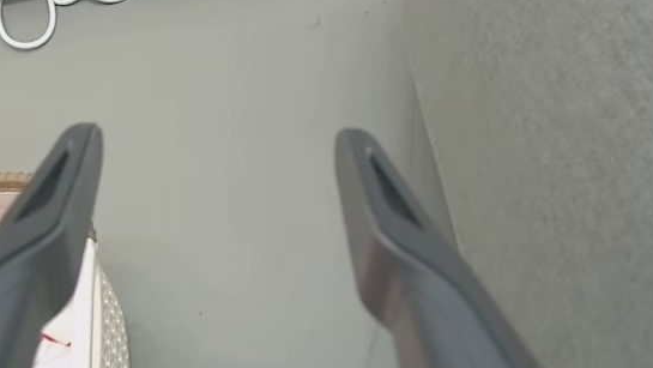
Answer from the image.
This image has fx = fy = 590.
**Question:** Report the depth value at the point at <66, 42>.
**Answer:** 62.9 centimeters or so.

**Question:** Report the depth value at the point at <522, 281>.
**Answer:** 24.7 centimeters or so.

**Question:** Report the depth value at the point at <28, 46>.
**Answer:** 62.6 centimeters or so.

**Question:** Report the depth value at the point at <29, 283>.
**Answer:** 7.2 centimeters or so.

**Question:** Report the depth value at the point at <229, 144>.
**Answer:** 54.6 centimeters or so.

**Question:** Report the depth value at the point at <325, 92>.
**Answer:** 57.6 centimeters or so.

